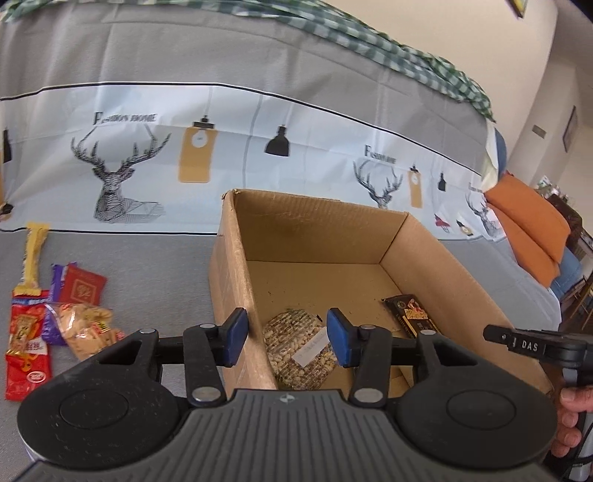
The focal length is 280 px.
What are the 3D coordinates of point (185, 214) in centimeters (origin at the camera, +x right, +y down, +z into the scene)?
(-17.1, -5.5, 43.1)

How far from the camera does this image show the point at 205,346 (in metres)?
0.08

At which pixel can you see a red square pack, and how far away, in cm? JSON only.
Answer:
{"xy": [83, 290], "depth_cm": 24.7}

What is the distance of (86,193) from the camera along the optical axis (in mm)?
373

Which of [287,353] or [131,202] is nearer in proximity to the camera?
[287,353]

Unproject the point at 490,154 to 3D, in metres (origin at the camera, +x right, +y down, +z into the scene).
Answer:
(0.897, -0.417, 0.939)

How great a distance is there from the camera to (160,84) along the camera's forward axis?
1.265 feet

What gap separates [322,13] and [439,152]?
572 mm

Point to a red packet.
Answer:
(25, 344)

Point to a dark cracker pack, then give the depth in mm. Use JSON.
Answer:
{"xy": [411, 314], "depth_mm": 311}

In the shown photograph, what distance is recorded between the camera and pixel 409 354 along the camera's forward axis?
87mm

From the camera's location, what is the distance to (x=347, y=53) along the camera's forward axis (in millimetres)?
510

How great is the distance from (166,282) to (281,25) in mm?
518

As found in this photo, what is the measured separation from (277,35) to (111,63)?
1.051 ft

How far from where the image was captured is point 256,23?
40.0cm

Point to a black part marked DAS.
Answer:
(534, 344)

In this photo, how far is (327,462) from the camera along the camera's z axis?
1.60 inches

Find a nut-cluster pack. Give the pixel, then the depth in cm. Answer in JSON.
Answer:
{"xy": [293, 348], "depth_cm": 23.9}

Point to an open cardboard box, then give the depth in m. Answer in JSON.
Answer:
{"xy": [325, 225], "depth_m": 0.336}

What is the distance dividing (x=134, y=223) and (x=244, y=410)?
0.40 meters

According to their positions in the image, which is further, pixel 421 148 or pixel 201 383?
pixel 421 148

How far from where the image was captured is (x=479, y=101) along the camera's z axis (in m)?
0.75

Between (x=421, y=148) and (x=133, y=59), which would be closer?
(x=133, y=59)
